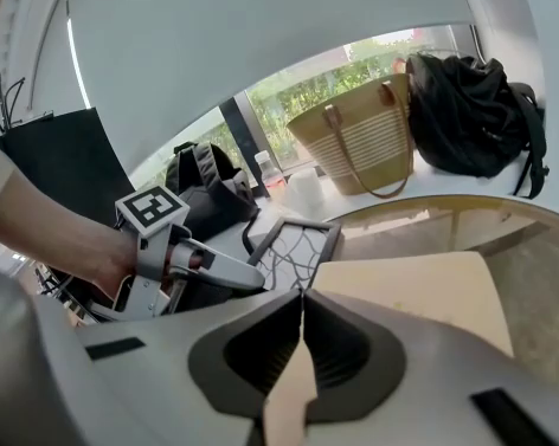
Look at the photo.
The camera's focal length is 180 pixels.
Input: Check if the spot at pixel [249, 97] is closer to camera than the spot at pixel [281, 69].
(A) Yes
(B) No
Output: B
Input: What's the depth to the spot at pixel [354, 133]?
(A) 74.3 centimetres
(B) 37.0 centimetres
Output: B
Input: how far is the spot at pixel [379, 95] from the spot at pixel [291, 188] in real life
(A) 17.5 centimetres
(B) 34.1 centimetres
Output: B
